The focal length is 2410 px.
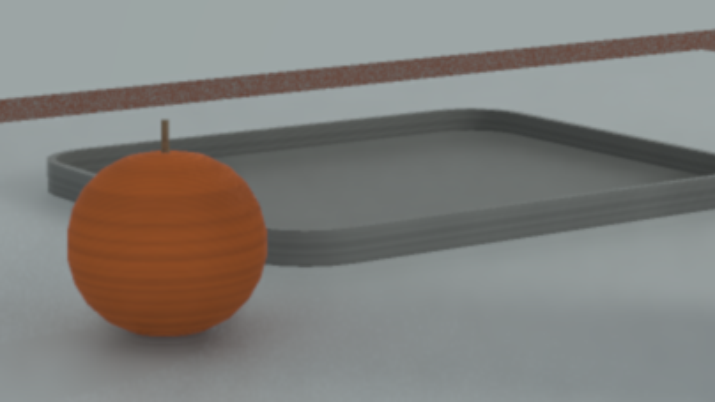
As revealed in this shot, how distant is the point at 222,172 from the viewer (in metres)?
0.740

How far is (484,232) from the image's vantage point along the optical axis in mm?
880

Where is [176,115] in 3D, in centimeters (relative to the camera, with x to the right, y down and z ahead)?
(-8.8, -4.1, 118.3)

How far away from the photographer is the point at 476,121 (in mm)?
1114

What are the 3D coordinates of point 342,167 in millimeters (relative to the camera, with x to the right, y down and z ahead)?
(-6, -14, 1023)

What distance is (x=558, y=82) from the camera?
129.0cm

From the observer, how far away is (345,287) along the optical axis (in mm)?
814

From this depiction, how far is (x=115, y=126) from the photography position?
1.153 m

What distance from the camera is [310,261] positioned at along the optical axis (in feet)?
2.774

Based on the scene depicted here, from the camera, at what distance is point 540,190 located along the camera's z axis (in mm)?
967

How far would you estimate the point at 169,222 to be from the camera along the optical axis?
0.721 metres
